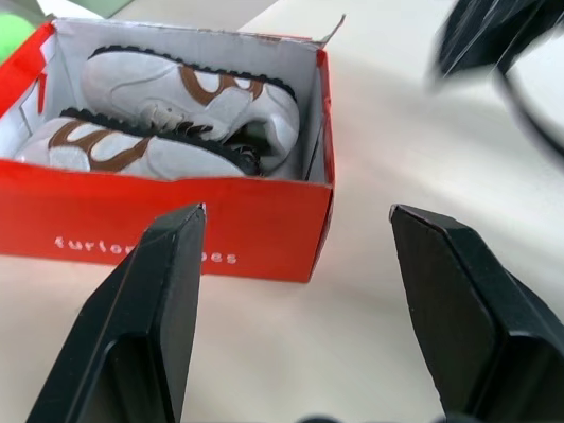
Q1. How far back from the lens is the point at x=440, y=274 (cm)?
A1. Approximately 7.8 cm.

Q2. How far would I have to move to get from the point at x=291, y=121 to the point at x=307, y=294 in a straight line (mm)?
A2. Just about 109 mm.

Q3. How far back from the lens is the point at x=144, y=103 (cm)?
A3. Around 26.0 cm.

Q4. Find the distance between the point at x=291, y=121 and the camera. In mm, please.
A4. Depth: 268 mm.

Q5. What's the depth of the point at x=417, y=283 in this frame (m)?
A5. Roughly 0.091 m.

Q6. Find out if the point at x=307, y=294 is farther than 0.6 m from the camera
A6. No.

